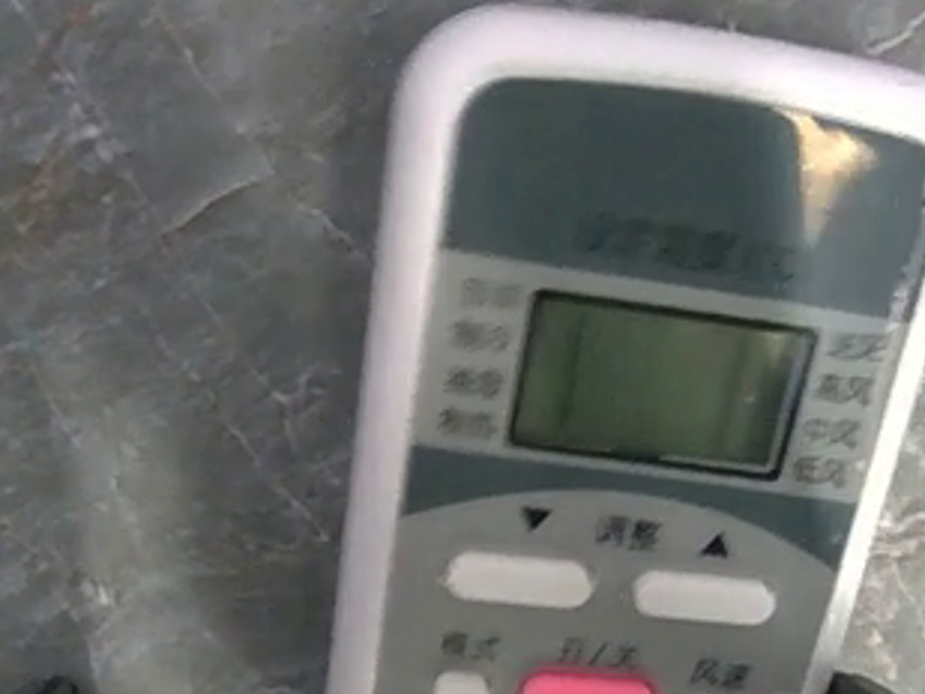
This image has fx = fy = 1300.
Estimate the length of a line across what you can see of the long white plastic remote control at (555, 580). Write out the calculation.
Actual size ≈ 5.2 cm
Opposite edges: (344, 556), (850, 615)
Apparent size = √((850 - 344)² + (615 - 556)²) = 509 px
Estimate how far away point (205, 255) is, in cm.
13.1
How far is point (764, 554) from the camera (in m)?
0.130
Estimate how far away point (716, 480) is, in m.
0.126
